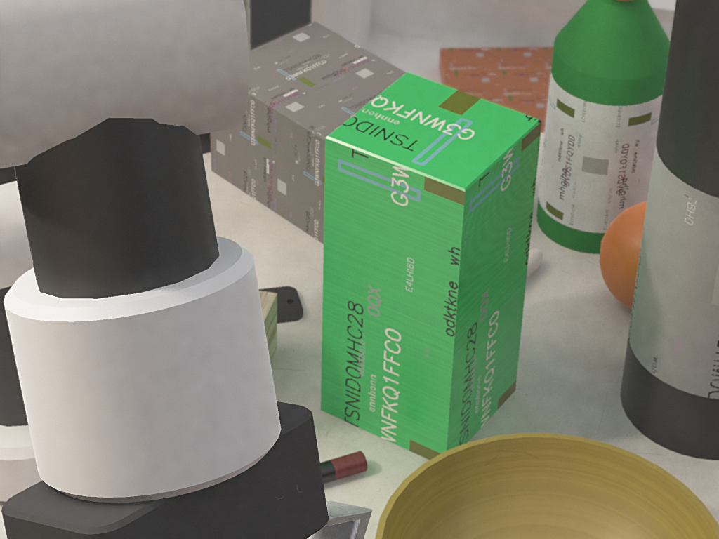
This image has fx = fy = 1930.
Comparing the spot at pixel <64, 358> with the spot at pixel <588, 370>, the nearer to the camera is the spot at pixel <64, 358>.
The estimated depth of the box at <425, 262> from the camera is 0.883 meters.
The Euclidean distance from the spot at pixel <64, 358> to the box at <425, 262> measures 0.376 meters.
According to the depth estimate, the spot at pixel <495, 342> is 0.944 meters from the camera.
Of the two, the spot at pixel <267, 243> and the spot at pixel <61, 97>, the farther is the spot at pixel <267, 243>.
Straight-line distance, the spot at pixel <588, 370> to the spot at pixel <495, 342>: 0.086 meters.
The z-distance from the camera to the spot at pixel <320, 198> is 1.074 meters.
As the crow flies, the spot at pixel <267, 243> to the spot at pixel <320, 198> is 0.043 meters.
